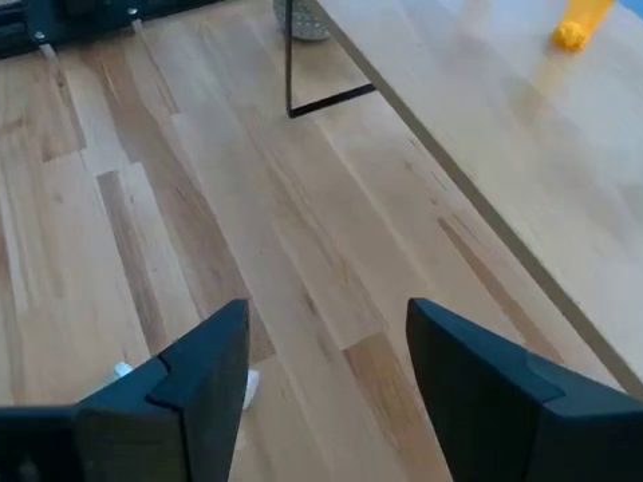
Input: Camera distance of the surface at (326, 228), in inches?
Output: ~15.1 in.
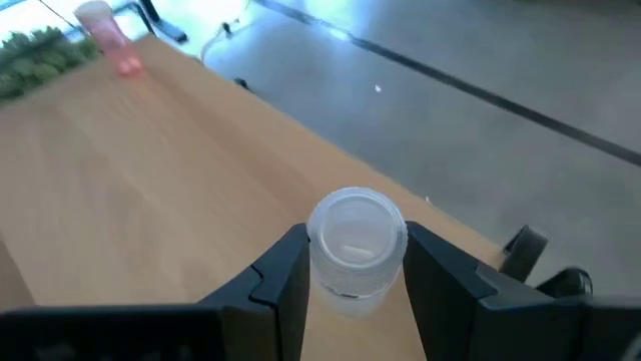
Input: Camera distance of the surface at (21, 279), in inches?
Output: ~7.7 in.
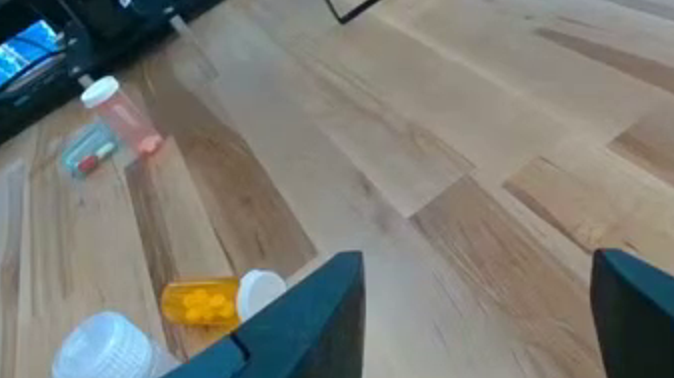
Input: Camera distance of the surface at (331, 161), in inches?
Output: ~15.1 in.
